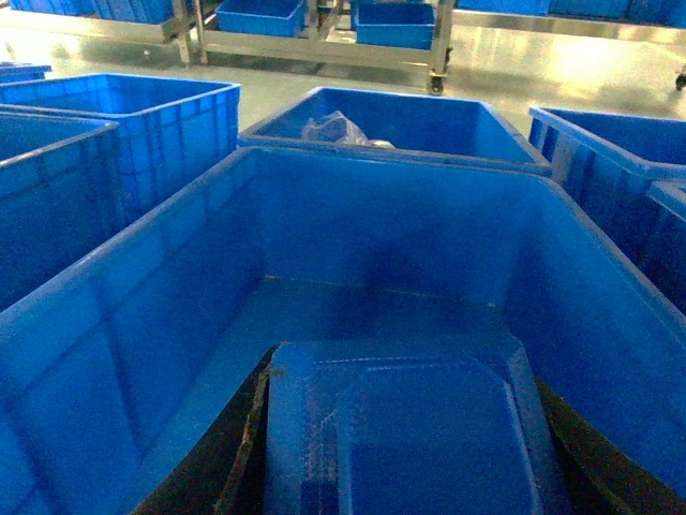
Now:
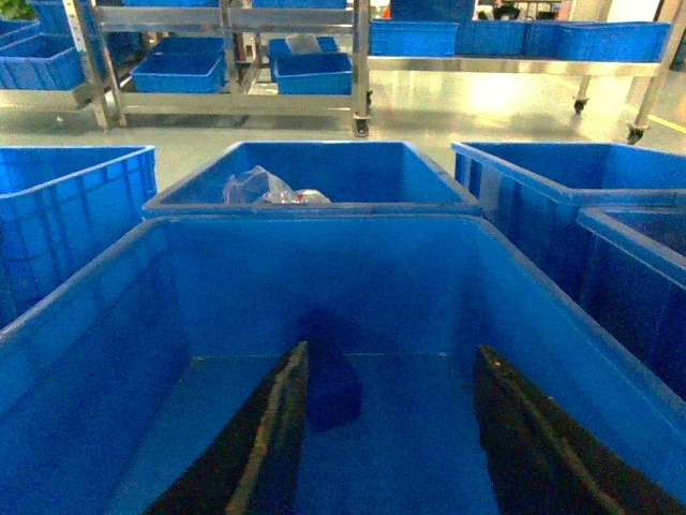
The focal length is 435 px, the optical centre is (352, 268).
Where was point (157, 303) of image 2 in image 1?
[244, 221]
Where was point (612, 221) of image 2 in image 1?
[684, 196]
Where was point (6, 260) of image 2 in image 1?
[119, 172]
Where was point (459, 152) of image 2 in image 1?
[536, 118]
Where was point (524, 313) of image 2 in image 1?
[578, 266]
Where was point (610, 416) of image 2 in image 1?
[640, 352]
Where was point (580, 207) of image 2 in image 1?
[654, 180]
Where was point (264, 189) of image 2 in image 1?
[340, 134]
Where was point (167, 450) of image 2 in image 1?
[243, 345]
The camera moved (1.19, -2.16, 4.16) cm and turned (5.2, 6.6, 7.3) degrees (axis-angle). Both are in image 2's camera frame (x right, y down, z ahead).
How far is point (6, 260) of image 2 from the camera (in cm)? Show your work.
Same point in image 1: (119, 172)
Lens distortion: small
Corrected for the turn = (119, 172) rotated by (-5.2, -6.6, -7.3) degrees = (45, 242)
Parallax in x = 45 - 6 = 39 px
Pixels from centre = 45 - 352 = -307 px
Depth = (focal length × move right - pixels from centre × move ahead) / parallax = (435 × 1.19 - (-307) × 4.16) / 39 = (517.65 - (-1277.12)) / 39 = 1794.77 / 39 = 46.0 cm
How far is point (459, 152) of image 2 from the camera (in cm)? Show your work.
Same point in image 1: (536, 118)
Lens distortion: small
Corrected for the turn = (536, 118) rotated by (-5.2, -6.6, -7.3) degrees = (459, 148)
Parallax in y = 148 - 152 = -4 px, too small to triangulate
Depth ≈ 82.5 cm
